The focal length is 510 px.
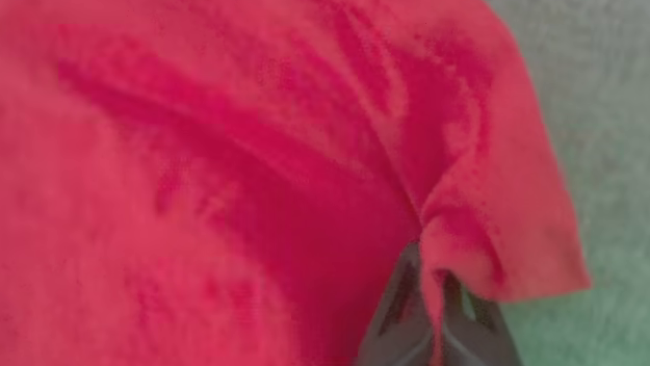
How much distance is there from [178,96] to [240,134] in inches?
0.68

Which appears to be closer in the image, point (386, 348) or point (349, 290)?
point (386, 348)

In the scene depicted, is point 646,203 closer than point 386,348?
No

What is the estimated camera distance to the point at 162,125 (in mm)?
122

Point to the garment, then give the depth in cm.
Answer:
(71, 50), 12.4 cm

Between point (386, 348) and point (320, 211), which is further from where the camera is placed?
point (320, 211)

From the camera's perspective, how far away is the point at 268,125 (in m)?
0.112

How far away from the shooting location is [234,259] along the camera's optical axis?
0.364ft

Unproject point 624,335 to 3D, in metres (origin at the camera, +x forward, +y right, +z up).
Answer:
(0.102, 0.064, -0.033)

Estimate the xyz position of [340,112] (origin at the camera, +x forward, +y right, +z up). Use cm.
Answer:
(10.4, 0.3, 1.4)

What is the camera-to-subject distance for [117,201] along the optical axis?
12.3cm

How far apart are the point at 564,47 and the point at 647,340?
0.220ft

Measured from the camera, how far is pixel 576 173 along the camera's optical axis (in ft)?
0.344

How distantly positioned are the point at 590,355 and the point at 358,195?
0.062m

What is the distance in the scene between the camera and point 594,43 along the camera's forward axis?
10.4cm

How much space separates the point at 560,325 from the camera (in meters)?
0.106

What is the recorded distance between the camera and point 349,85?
0.101m
